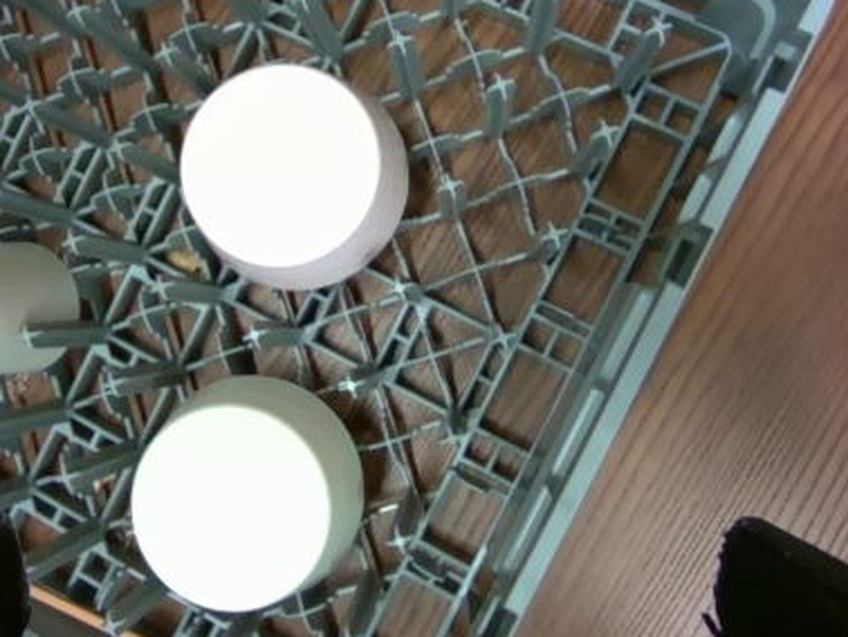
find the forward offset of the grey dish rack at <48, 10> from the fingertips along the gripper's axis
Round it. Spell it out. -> Thirty-eight centimetres
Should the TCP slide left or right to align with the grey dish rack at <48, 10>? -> Left
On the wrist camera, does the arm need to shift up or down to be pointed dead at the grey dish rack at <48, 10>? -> Up
